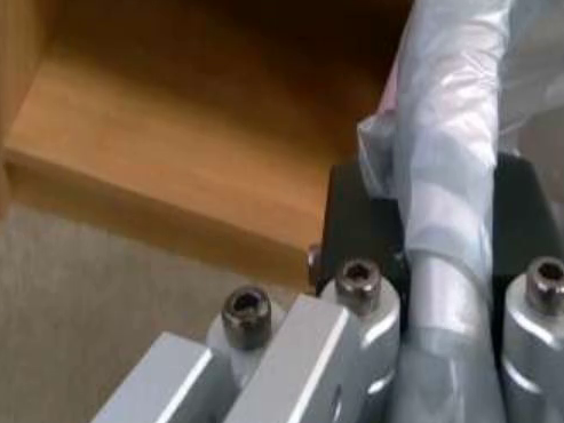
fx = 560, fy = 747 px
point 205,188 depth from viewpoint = 465 millimeters
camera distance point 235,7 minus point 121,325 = 106 millimeters
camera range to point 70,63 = 473 millimeters
